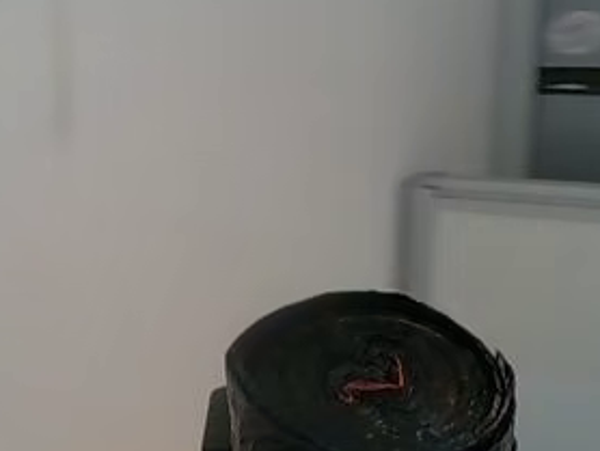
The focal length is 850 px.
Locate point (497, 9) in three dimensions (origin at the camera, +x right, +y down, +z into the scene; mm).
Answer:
(226, -244, 997)

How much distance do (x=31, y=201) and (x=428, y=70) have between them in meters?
0.498

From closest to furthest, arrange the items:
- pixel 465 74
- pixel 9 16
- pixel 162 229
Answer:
pixel 9 16
pixel 162 229
pixel 465 74

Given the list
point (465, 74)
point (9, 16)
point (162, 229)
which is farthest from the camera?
point (465, 74)

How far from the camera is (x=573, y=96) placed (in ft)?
3.644

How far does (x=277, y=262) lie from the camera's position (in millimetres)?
647

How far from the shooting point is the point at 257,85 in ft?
1.951

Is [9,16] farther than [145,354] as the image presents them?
No

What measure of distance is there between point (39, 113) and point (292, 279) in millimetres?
281

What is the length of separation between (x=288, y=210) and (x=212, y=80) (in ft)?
0.448

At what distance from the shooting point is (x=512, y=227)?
32.12 inches

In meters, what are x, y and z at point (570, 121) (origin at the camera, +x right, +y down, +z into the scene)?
(0.354, -0.134, 1.118)

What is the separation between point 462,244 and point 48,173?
490 millimetres

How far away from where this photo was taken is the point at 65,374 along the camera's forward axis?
47.7cm

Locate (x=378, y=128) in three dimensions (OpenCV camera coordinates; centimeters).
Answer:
(7.0, -8.4, 76.5)

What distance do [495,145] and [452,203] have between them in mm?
236

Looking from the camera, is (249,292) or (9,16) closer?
(9,16)

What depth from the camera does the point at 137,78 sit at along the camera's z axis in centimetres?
49.5

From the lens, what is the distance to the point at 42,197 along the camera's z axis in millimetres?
449

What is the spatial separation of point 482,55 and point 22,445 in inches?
27.58

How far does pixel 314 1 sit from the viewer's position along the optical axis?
0.638 meters

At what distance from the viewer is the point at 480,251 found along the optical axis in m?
0.836
